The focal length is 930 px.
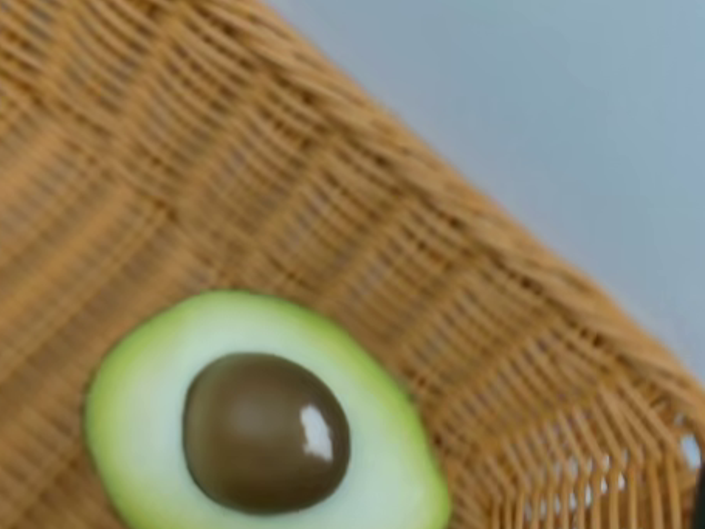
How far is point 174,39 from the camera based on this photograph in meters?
0.23

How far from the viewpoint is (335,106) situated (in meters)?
0.22

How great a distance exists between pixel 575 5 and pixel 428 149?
0.148 ft

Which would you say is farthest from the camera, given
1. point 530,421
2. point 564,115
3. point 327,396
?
point 530,421

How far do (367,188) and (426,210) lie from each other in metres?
0.01

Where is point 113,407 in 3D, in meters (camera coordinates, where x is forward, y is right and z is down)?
(0.190, -0.049, 0.029)

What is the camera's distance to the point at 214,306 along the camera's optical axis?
0.21 metres

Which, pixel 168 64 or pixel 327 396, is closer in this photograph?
pixel 327 396

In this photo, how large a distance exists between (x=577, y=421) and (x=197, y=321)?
0.353 feet

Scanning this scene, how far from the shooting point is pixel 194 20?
8.81 inches

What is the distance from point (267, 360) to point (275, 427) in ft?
0.05

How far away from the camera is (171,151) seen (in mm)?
245

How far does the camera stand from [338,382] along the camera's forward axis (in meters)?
0.21

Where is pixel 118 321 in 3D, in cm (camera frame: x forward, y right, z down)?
(23.7, -6.0, 1.5)

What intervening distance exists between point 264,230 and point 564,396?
9.0 centimetres

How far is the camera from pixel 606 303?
0.774ft

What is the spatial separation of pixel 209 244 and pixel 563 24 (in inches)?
4.16

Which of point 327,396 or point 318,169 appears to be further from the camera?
point 318,169

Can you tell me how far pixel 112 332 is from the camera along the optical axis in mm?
235

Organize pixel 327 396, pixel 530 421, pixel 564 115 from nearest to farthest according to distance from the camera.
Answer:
1. pixel 327 396
2. pixel 564 115
3. pixel 530 421

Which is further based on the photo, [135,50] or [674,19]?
[135,50]

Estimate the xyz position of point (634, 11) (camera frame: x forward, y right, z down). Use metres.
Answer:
(0.207, 0.060, -0.054)

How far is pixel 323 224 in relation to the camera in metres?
0.24
